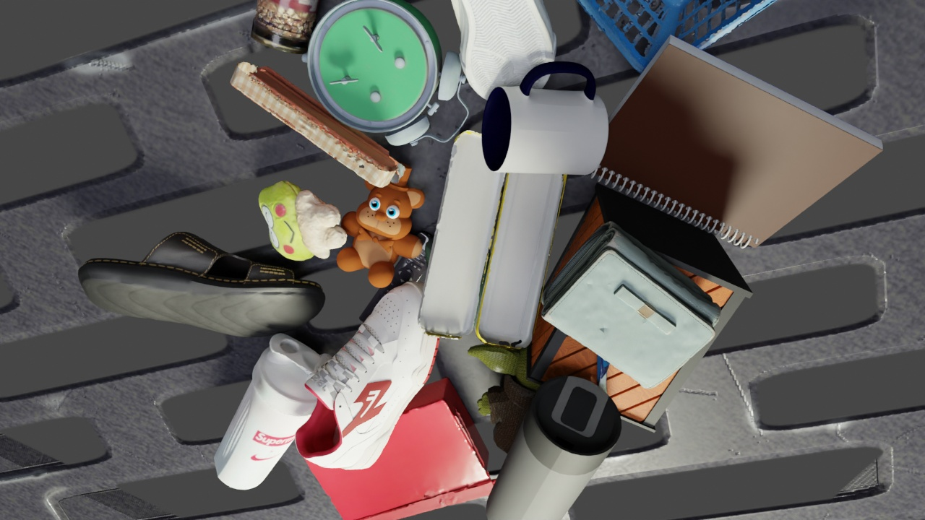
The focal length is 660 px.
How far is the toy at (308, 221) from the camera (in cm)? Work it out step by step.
Opposite edges: (262, 215), (341, 215)
Physical span across the line of sight: about 8.5 cm
Span in the image = 341 - 262 = 79 px
Distance = focal length * physical span / span in the image = 660 * 8.5 / 79 = 71.0 cm
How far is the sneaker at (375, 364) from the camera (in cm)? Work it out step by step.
Opposite edges: (418, 284), (308, 462)
Physical span across the line of sight: about 22.9 cm
Span in the image = sqrt((418 - 308)^2 + (462 - 284)^2) = 209 px
Distance = focal length * physical span / span in the image = 660 * 22.9 / 209 = 72.3 cm
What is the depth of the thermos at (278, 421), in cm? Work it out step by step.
Opposite edges: (303, 343), (237, 489)
Physical span across the line of sight: about 19.9 cm
Span in the image = sqrt((303 - 237)^2 + (489 - 343)^2) = 160 px
Distance = focal length * physical span / span in the image = 660 * 19.9 / 160 = 82.1 cm
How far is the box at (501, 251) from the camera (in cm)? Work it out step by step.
Opposite edges: (479, 133), (435, 335)
Physical span across the line of sight: about 21.0 cm
Span in the image = sqrt((479 - 435)^2 + (335 - 133)^2) = 207 px
Distance = focal length * physical span / span in the image = 660 * 21.0 / 207 = 67.0 cm
